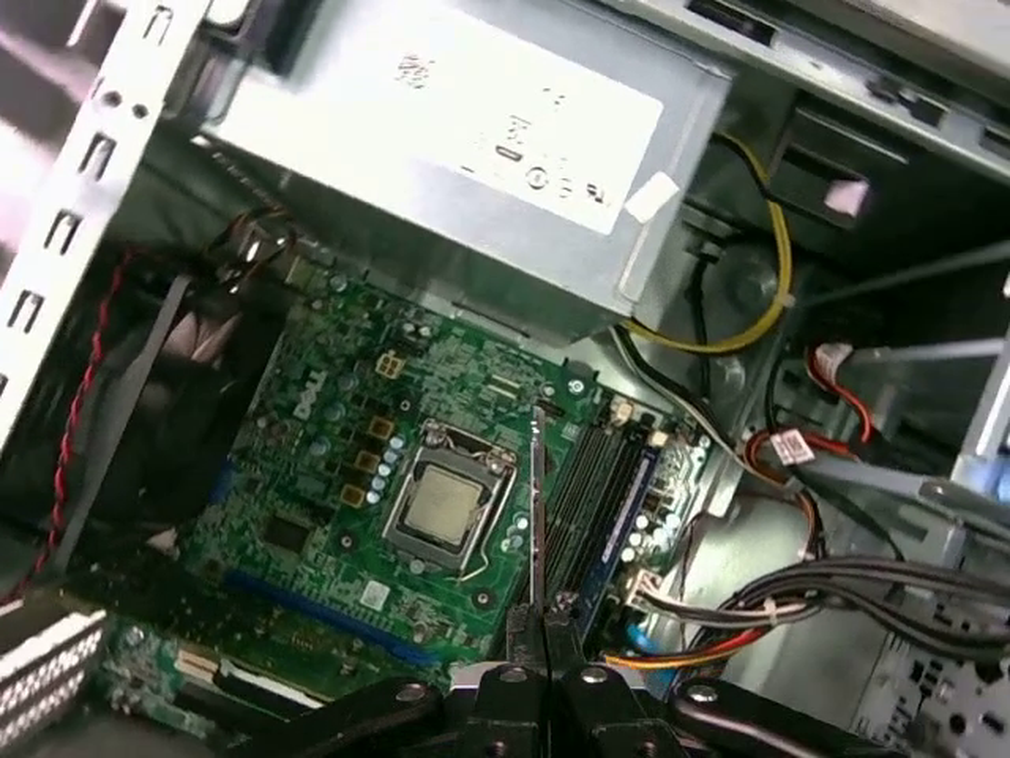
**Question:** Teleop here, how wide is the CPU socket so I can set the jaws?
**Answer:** roughly 5cm

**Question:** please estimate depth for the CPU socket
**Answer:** roughly 31cm

